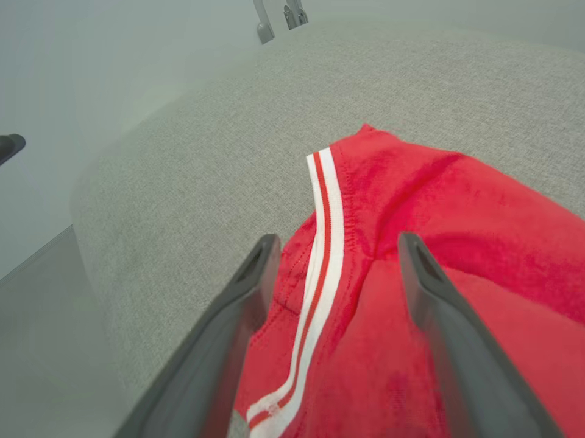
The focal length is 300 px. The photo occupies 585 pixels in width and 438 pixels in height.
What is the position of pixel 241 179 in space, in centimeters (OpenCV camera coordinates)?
(-4.4, -3.6, 27.1)

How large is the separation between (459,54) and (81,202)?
44.4 centimetres

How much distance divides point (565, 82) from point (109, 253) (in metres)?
0.43

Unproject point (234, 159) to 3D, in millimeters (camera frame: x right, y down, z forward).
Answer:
(-55, -57, 293)

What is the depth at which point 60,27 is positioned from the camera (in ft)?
1.86

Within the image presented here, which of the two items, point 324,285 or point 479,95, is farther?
point 479,95

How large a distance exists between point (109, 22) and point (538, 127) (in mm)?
758

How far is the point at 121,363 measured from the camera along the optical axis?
227 mm

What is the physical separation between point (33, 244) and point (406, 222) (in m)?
0.79

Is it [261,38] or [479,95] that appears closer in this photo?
[479,95]

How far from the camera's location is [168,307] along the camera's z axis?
228mm

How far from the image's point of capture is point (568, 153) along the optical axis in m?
0.17

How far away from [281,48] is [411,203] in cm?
38.2

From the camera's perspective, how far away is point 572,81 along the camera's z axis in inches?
8.57

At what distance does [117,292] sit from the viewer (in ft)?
0.86

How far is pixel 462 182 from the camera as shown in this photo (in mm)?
148

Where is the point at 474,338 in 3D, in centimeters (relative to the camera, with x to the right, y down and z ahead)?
(4.0, 2.7, 6.2)

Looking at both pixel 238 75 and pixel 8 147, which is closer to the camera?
pixel 8 147

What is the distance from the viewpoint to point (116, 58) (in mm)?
648

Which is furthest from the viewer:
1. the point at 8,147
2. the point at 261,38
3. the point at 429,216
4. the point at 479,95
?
the point at 261,38

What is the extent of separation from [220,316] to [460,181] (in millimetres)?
136

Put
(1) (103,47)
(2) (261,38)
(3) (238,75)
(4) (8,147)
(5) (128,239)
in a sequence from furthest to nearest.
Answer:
(2) (261,38) > (1) (103,47) > (3) (238,75) > (5) (128,239) > (4) (8,147)

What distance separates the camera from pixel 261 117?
324 mm
